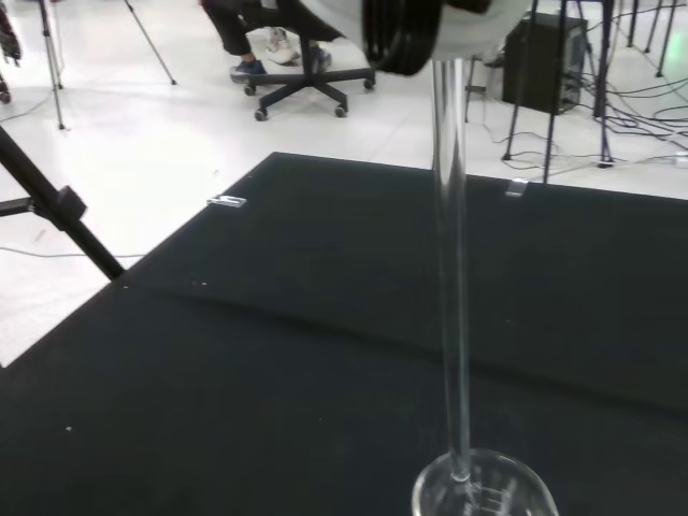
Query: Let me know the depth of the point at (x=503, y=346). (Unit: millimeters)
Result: I'd estimate 548 mm.
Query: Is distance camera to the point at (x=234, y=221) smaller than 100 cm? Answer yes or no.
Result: yes
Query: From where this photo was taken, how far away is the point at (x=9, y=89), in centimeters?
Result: Maybe 362.7 cm.
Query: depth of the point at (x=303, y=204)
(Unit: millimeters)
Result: The point at (x=303, y=204) sits about 786 mm away.
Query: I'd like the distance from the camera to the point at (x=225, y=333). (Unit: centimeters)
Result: It's about 59.1 cm away.
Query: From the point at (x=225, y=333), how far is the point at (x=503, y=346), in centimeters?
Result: About 24.4 cm, straight-line.
